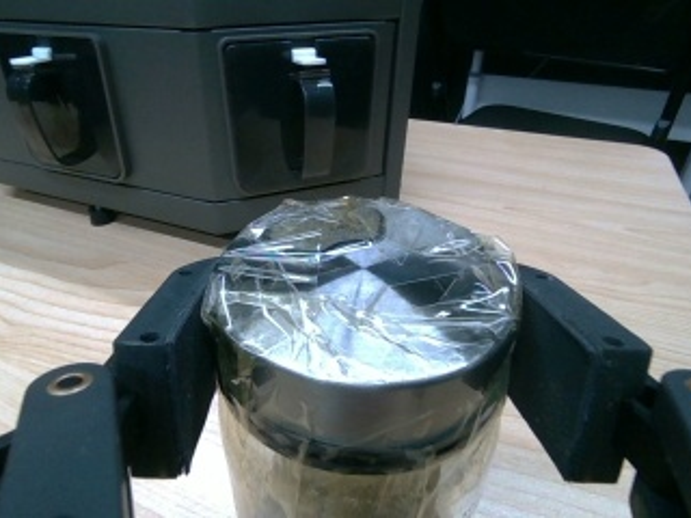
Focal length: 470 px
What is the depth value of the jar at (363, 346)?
approximately 2.5 in

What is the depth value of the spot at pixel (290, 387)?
approximately 2.4 in

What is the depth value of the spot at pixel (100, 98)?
approximately 8.2 in

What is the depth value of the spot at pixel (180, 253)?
approximately 9.0 in

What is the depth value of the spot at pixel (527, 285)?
approximately 3.4 in

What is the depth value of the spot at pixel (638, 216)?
approximately 10.9 in

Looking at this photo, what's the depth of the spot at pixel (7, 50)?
approximately 8.4 in

